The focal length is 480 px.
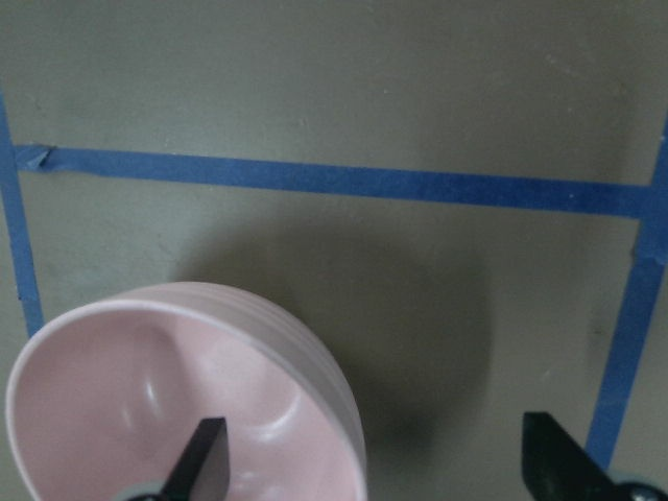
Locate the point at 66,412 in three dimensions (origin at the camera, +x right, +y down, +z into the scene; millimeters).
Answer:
(-97, 58, 174)

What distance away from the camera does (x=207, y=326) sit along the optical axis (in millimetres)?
186

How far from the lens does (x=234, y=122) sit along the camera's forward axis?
166mm

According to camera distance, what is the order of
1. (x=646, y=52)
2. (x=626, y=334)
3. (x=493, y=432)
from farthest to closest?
(x=493, y=432)
(x=626, y=334)
(x=646, y=52)

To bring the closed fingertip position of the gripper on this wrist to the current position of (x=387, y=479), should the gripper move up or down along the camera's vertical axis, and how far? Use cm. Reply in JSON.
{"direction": "down", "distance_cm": 3.7}

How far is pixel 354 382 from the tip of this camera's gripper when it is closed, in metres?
0.03

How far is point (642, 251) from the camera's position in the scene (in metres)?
0.15

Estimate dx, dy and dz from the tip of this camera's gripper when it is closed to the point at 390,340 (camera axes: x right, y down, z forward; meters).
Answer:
(0.008, -0.025, 0.019)

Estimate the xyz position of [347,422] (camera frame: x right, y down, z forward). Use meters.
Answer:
(0.003, 0.046, 0.131)

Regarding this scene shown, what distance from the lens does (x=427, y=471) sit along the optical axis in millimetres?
195

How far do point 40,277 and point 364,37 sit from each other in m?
0.17

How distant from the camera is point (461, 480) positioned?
193mm

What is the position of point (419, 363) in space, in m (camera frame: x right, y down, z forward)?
(0.031, 0.041, 0.180)

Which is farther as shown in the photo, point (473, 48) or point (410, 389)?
point (410, 389)

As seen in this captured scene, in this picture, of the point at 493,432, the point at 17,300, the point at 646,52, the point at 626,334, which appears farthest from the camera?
the point at 17,300

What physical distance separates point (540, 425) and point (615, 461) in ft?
0.22

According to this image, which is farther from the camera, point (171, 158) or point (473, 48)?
point (171, 158)

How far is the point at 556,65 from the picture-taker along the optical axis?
14.0cm

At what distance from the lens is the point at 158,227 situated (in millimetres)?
185

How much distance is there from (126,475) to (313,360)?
0.358 feet

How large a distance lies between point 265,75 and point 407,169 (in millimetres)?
56

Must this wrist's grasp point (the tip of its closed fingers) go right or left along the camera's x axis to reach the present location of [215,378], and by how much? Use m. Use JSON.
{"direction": "left", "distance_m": 0.061}

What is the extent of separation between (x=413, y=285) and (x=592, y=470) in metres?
0.08

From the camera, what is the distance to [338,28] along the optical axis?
14.9cm

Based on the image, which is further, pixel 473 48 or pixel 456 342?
pixel 456 342

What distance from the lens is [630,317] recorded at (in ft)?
0.52

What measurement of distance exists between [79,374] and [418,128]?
0.14 meters
